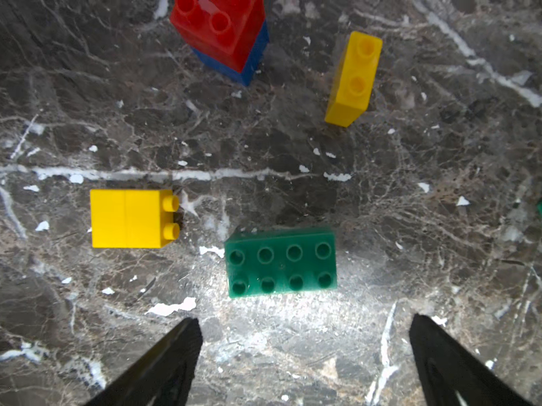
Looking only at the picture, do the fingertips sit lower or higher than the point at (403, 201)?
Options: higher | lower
lower
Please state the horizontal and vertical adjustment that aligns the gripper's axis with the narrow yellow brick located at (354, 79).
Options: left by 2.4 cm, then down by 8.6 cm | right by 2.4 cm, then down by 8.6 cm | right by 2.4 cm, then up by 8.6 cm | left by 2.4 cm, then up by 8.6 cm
right by 2.4 cm, then up by 8.6 cm
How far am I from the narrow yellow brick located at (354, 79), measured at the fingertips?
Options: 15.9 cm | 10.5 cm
10.5 cm
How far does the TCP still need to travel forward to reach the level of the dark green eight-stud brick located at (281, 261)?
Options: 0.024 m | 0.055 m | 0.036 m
0.036 m
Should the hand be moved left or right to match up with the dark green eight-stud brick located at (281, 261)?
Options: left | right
left
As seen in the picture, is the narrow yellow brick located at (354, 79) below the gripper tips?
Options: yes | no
no
